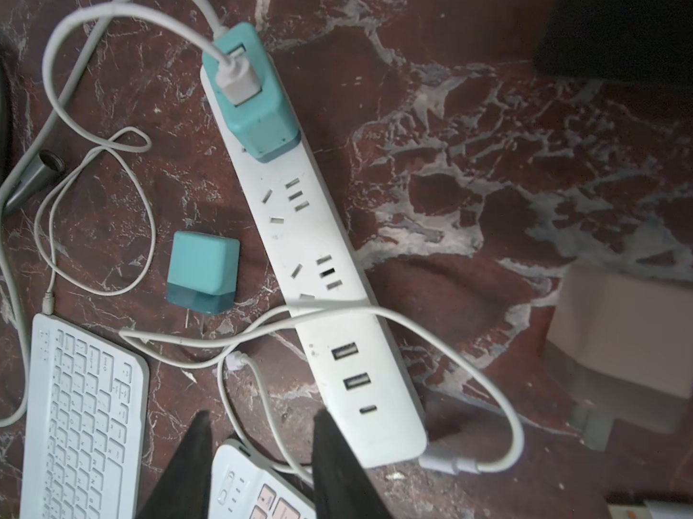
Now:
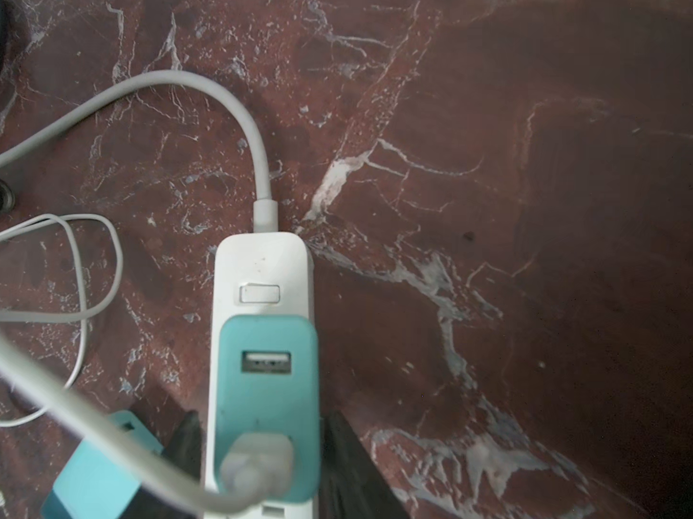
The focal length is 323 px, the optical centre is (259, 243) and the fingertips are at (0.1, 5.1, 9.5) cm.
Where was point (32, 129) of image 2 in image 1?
[51, 107]
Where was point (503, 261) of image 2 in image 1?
out of view
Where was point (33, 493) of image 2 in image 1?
[163, 321]
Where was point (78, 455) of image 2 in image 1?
[173, 256]
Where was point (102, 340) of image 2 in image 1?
[161, 205]
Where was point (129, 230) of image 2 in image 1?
[146, 125]
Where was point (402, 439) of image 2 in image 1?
[370, 127]
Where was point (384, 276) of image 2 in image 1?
[321, 33]
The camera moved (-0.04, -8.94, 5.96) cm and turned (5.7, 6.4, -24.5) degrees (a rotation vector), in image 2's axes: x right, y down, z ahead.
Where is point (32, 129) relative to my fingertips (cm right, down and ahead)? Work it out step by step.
Match in image 1: (51, 107)
Lens distortion: small
Without the rotation = (51, 107) rotated by (-5.7, -6.4, 24.5) degrees = (82, 53)
Disparity in y = 53 - 129 = -76 px
Pixels from centre = 53 - 243 = -190 px
Depth = (focal length * move down - pixels from centre * move ahead) / disparity = (323 * (-8.94) - (-190) * 5.96) / (-76) = (-2887.62 - (-1132.4)) / (-76) = -1755.22 / (-76) = 23.1 cm
Right of the camera ≈ -16.3 cm
Down from the camera ≈ -7.7 cm
From the fingertips = (right, down, depth) - fingertips = (-16.3, -7.7, 23.1) - (0.1, 5.1, 9.5) = (-16.4, -12.8, 13.6) cm
If I closed now, would that point be between the fingertips? no
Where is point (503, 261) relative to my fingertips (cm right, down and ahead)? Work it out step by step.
Match in image 1: out of view, so can't triangulate
Depth by eye ≈ 13.2 cm
Right of the camera = (x - centre x) * depth / focal length = (503 - 259) * 13.2 / 323 = 10.0 cm
Down from the camera = (y - centre y) * depth / focal length = (261 - 243) * 13.2 / 323 = 0.7 cm
From the fingertips = (right, down, depth) - fingertips = (10.0, 0.7, 13.2) - (0.1, 5.1, 9.5) = (9.9, -4.4, 3.7) cm
If I closed now, would that point be between the fingertips? no
